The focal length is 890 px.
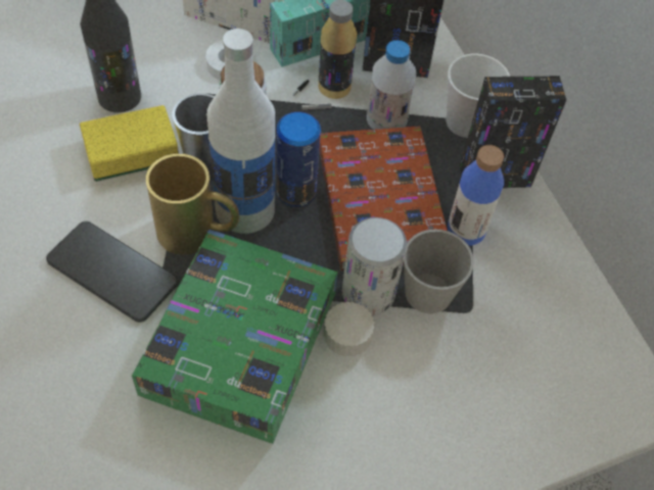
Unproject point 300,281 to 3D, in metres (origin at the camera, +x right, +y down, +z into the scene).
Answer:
(-0.030, 0.043, 1.050)

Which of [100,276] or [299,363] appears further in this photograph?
[100,276]

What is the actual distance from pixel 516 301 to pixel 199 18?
0.639 m

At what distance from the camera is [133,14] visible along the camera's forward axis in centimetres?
135.4

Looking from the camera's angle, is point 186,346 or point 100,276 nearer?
point 186,346

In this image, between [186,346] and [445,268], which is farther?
[445,268]

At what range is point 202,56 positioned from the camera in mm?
1315

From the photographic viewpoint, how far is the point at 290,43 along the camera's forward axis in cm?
127.9

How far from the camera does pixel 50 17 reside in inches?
52.77

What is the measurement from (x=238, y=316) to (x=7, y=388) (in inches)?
10.63

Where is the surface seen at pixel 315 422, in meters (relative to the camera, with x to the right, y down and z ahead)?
(-0.013, 0.201, 1.016)

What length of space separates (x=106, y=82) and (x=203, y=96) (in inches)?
6.05

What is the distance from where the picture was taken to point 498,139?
1.120 metres

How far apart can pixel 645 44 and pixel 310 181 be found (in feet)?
1.678

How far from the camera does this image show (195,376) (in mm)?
979

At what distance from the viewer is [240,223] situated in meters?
1.130

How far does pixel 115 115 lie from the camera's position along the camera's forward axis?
119.6 cm

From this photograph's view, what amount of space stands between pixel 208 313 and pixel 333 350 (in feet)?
0.508

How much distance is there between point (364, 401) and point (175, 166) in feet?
1.183

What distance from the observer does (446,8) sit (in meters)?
1.788

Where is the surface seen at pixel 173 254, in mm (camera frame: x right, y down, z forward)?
(-192, 12, 1127)
